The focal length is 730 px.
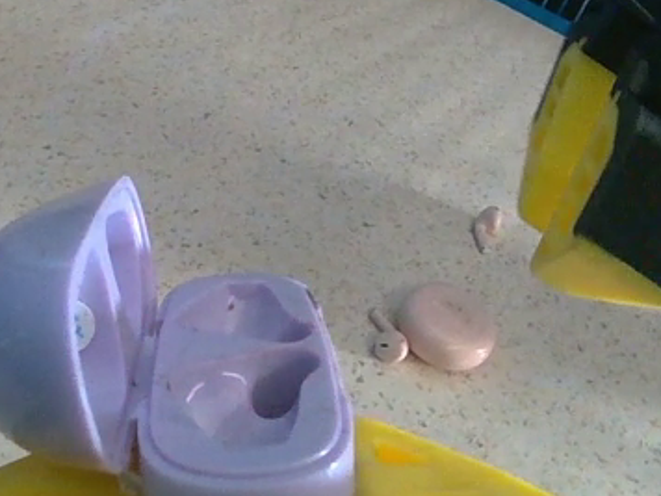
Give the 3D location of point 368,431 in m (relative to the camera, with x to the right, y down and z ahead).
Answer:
(0.004, 0.020, 0.082)

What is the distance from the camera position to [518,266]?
1.471 ft

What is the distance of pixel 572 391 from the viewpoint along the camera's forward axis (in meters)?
0.390

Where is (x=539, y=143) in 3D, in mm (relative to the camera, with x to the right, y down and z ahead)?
(70, -36, 254)

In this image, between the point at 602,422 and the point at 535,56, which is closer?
the point at 602,422

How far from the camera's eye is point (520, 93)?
23.69 inches

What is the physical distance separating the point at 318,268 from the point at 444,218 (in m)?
0.103

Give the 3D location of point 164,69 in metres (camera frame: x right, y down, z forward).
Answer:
(-0.116, -0.124, 0.489)

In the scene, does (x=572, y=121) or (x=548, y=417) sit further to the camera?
(x=548, y=417)

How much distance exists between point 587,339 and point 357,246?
0.444 feet

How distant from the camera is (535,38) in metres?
0.690

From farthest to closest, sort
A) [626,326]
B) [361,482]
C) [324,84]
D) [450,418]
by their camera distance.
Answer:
[324,84] → [626,326] → [450,418] → [361,482]

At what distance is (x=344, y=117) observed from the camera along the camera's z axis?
20.01 inches

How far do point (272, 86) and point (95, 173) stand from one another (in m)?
0.163

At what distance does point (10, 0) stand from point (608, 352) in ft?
1.507

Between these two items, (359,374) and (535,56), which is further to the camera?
(535,56)

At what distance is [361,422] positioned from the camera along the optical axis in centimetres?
8.4

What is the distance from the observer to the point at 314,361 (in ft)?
0.265

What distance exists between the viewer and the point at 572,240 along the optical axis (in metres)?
0.207

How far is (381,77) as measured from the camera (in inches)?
22.14

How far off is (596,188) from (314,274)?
0.710 ft

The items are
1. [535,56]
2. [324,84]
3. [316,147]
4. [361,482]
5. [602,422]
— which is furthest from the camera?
[535,56]

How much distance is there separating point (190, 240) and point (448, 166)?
200 mm
